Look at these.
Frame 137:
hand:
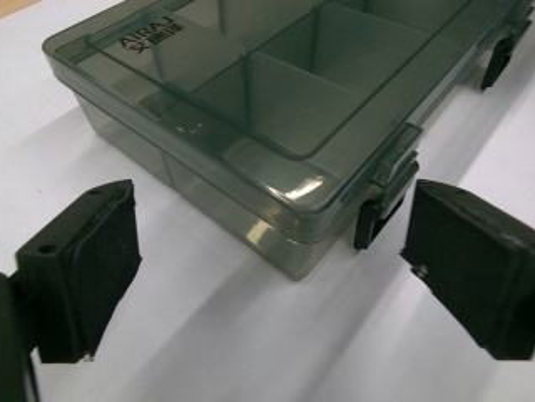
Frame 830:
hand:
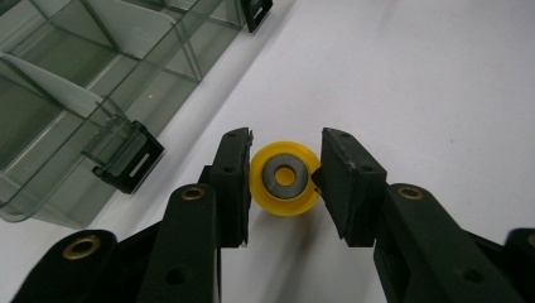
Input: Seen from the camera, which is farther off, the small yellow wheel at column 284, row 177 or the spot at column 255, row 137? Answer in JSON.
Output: {"answer": "spot at column 255, row 137"}
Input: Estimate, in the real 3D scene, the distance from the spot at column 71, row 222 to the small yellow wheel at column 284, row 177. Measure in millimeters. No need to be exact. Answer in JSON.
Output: {"answer_mm": 94}
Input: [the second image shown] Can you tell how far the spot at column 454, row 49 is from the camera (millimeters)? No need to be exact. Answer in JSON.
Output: {"answer_mm": 157}
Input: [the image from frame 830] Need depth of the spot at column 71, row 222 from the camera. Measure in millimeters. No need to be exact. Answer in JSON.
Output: {"answer_mm": 115}
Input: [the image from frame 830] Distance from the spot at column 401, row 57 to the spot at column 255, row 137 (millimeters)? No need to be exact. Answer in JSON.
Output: {"answer_mm": 98}
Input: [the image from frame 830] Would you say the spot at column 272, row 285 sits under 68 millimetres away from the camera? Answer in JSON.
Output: {"answer": false}
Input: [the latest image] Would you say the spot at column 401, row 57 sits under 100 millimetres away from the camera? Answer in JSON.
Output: {"answer": false}
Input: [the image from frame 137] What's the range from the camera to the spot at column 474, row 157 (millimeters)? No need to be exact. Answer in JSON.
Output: {"answer_mm": 162}
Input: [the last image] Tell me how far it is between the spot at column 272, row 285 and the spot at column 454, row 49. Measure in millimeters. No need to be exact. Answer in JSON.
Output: {"answer_mm": 162}
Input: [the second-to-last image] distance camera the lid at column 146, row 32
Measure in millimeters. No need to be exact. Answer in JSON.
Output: {"answer_mm": 148}
